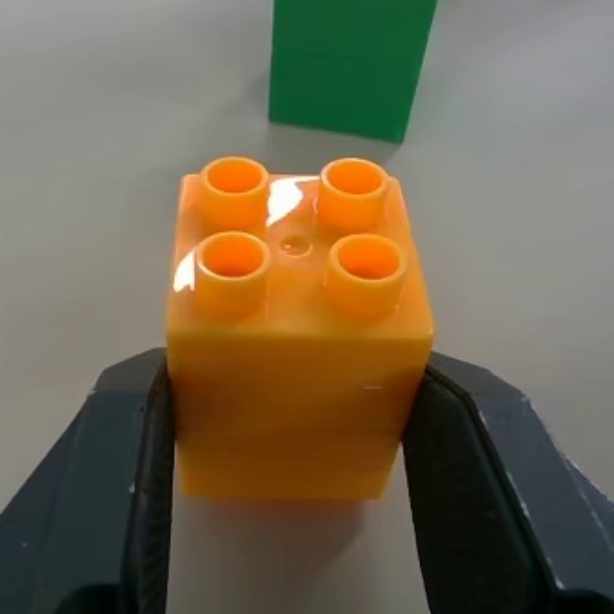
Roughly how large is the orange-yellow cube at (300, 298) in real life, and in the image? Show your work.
Physical span ≈ 4.5 cm
Endpoints: (300, 177), (300, 496)
Span in the image = 496 - 177 = 319 px
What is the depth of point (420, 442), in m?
0.092
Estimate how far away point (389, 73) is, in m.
0.150
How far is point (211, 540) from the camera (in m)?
0.096
